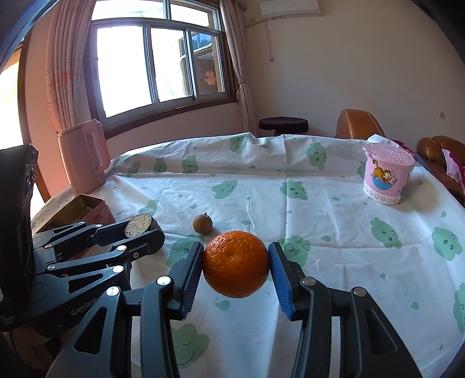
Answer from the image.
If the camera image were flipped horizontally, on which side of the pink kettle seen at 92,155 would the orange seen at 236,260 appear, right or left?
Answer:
Left
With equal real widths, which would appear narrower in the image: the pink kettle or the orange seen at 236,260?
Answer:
The pink kettle
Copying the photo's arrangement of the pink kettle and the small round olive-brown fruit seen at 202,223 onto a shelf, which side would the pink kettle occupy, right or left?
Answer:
Left
